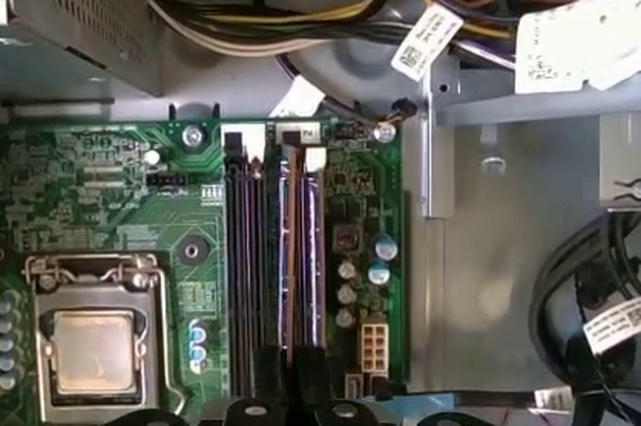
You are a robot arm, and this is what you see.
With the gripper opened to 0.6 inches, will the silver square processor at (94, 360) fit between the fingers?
no

